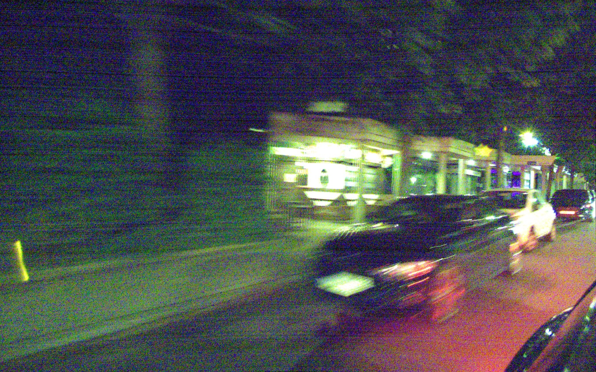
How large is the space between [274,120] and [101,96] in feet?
15.8

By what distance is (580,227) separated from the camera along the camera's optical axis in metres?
11.4

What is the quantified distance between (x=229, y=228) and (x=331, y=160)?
635 cm

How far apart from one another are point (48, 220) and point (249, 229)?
11.4 feet

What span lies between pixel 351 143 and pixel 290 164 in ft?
8.30

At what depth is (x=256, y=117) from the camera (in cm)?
1087

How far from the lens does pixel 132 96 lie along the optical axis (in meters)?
5.85

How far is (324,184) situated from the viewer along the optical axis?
12.0 metres

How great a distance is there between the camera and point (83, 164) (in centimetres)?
484

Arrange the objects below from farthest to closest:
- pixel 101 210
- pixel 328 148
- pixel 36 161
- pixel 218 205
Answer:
1. pixel 328 148
2. pixel 218 205
3. pixel 101 210
4. pixel 36 161

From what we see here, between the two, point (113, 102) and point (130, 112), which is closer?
point (113, 102)

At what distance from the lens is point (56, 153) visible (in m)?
4.65

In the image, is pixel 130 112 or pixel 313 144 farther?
pixel 313 144

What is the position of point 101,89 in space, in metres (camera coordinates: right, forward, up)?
(-3.08, 4.92, 1.43)

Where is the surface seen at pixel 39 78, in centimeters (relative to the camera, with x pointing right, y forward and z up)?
(-391, 475, 154)

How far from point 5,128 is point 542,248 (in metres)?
10.8

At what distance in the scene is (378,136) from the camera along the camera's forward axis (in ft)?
32.3

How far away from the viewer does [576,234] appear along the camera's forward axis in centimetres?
973

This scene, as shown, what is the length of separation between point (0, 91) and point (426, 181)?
19044mm

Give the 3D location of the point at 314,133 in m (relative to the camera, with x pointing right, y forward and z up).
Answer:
(0.64, 9.46, 1.44)

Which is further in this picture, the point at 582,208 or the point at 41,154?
the point at 582,208

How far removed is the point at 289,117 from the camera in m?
9.22

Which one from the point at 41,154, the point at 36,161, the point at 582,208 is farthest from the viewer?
the point at 582,208
